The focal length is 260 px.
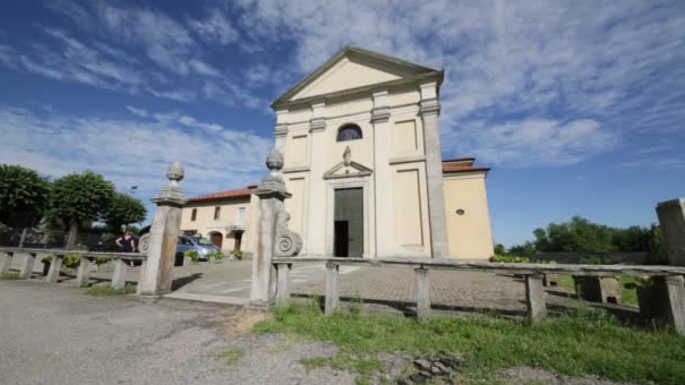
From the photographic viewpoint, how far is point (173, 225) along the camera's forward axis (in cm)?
542

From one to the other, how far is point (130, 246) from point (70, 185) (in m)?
19.0

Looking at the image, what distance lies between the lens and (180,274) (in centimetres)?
845

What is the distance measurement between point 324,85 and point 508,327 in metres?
15.6

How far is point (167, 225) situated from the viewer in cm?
529

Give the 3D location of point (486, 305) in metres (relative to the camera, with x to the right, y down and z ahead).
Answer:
(2.55, 1.99, 4.54)

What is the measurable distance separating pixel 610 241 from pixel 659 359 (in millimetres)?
73606

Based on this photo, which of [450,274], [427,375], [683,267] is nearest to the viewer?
[427,375]

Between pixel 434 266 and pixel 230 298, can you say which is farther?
pixel 230 298

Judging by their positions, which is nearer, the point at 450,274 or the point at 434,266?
the point at 434,266

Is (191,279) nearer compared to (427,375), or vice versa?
(427,375)

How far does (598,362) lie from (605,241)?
74.5 metres

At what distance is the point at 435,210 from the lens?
39.6 ft

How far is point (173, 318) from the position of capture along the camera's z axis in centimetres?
372

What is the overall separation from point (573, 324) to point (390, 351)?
2425 mm

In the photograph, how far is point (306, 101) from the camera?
616 inches

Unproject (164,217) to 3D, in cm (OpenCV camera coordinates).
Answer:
(-366, 52, 528)

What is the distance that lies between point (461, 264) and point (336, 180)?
10.7 metres

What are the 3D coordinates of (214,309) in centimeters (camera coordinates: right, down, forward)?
(-209, 191, 420)

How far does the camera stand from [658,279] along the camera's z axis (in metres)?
3.30

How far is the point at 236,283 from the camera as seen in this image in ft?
22.4

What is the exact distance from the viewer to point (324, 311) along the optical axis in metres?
4.08

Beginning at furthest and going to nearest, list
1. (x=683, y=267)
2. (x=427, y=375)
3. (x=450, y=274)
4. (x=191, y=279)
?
(x=450, y=274) → (x=191, y=279) → (x=683, y=267) → (x=427, y=375)
